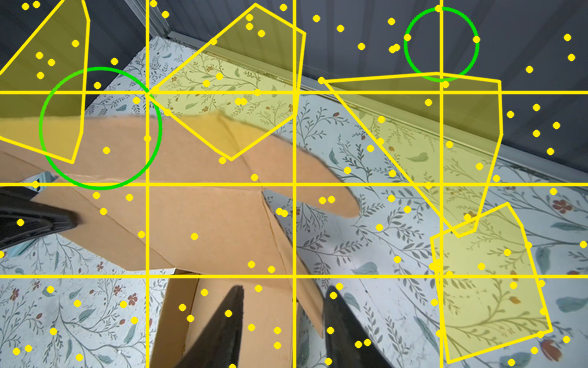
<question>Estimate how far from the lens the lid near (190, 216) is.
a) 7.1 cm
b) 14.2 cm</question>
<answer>b</answer>
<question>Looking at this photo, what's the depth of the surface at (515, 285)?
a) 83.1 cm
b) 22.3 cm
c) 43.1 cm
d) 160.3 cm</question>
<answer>b</answer>
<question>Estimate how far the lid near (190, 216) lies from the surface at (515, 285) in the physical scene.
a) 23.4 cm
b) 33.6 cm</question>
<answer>b</answer>
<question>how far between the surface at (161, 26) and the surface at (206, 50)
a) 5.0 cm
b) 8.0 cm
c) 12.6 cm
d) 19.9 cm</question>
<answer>d</answer>
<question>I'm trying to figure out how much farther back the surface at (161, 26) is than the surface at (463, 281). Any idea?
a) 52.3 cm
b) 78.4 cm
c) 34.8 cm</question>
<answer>c</answer>
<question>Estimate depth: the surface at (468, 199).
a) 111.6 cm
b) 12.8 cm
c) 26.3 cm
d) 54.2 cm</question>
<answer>c</answer>
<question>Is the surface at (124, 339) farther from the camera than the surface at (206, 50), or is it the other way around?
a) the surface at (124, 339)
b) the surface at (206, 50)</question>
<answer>b</answer>
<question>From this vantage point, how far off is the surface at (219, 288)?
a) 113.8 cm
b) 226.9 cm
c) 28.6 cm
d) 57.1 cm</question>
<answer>c</answer>
